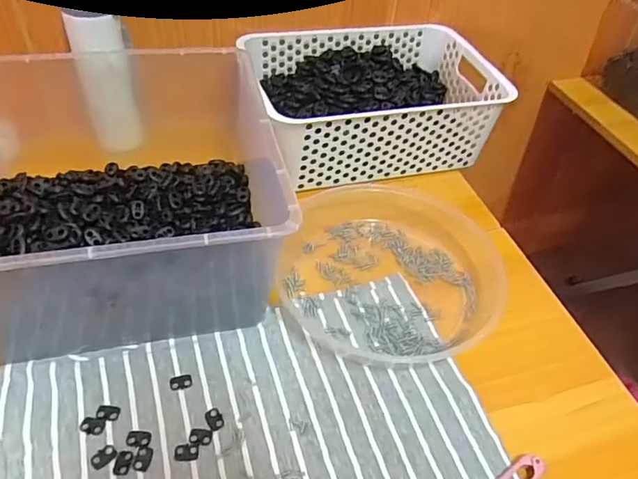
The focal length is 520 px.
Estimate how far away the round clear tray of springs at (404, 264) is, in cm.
54.9
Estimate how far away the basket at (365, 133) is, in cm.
68.4
